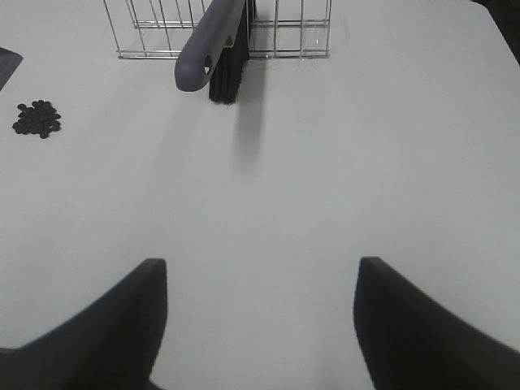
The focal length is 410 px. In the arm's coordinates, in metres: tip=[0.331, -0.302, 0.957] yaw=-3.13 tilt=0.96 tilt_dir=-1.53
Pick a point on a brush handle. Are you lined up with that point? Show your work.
Brush handle: at (215, 32)
Where the gripper would land, going straight down: below the picture
Gap right in the picture ≈ -0.042 m
Gap up in the picture ≈ 0.282 m
Picture right, in the arm's axes = (cos(yaw), sin(yaw)) = (cos(-3.13), sin(-3.13)) = (-1.000, -0.012)
Picture up, in the arm's axes = (-sin(yaw), cos(yaw)) = (0.012, -1.000)
Move = gap right × picture right + gap up × picture up = -0.042 × (-1.000, -0.012) + 0.282 × (0.012, -1.000) = (0.045, -0.281) m
New position = tip + move = (0.331, -0.302) + (0.045, -0.281) = (0.376, -0.583) m
Distance to move = √(0.045² + (-0.281)²) = 0.285 m
Lined up (within 0.02 m)? 0.285 ≥ 0.02, so no
